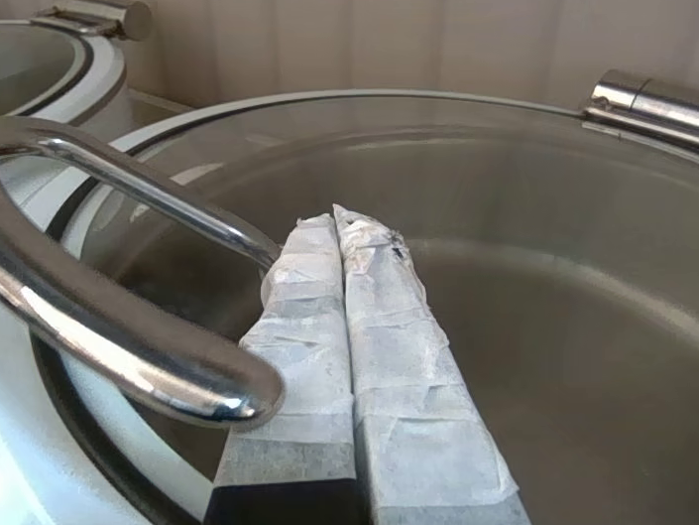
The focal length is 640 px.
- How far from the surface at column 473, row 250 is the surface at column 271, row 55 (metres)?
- Roughly 0.289 metres
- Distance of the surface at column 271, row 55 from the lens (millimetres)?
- Roughly 542 millimetres
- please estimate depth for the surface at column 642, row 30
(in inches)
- Roughly 14.7 inches
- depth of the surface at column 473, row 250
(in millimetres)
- Roughly 351 millimetres
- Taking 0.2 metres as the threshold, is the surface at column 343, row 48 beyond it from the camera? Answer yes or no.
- Yes
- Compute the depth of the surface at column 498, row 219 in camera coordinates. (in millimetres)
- Roughly 351 millimetres
